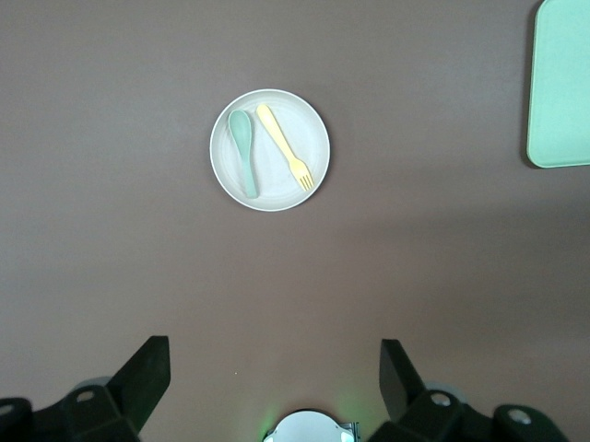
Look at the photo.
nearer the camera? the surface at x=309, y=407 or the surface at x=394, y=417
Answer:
surface at x=394, y=417
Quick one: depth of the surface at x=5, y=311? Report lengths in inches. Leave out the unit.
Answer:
27
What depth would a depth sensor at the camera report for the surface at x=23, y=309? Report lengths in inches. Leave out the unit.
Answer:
27
